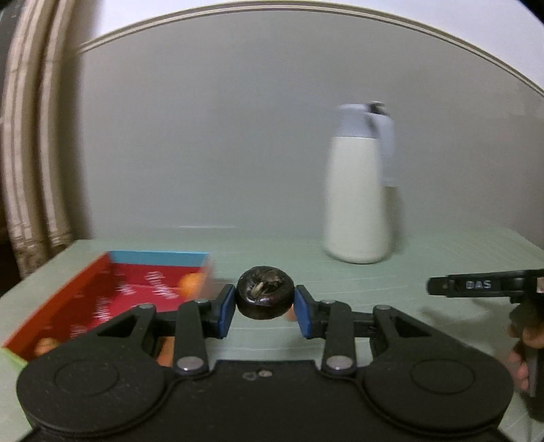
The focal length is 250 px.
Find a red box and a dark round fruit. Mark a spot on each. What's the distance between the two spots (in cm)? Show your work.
Red box: pixel (121, 279), depth ≈ 33.4 cm
Dark round fruit: pixel (265, 293), depth ≈ 13.1 cm
Gap across the image ≈ 22.2 cm
Depth gap = 33.4 - 13.1 = 20.3 cm
Distance = √(gap across the image² + depth gap²) = √(22.2² + 20.3²) = 30.1 cm
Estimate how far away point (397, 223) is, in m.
0.54
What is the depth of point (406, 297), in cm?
29.9
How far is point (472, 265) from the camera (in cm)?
35.6
